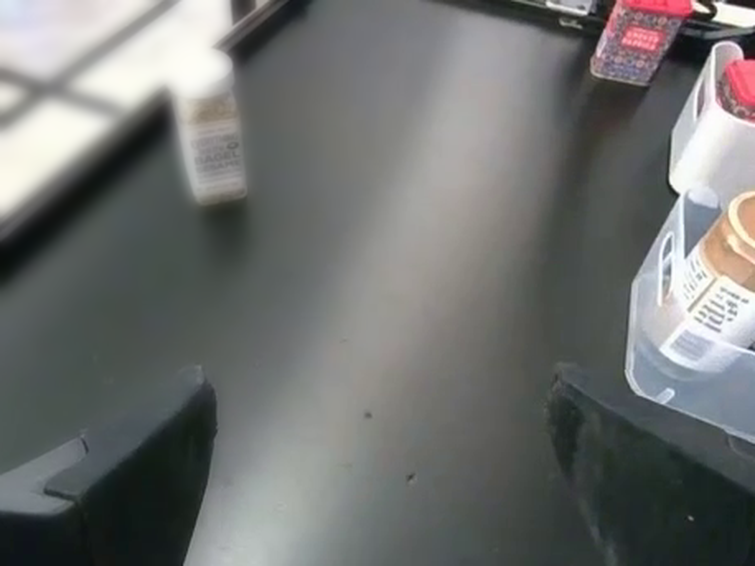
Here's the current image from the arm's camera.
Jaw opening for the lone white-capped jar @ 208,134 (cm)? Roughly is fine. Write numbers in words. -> four centimetres
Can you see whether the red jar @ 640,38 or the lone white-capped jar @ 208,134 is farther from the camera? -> the red jar
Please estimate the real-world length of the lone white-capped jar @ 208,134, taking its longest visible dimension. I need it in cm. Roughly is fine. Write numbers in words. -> eleven centimetres
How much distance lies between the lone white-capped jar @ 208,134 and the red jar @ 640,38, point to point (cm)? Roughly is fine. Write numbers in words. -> forty-six centimetres
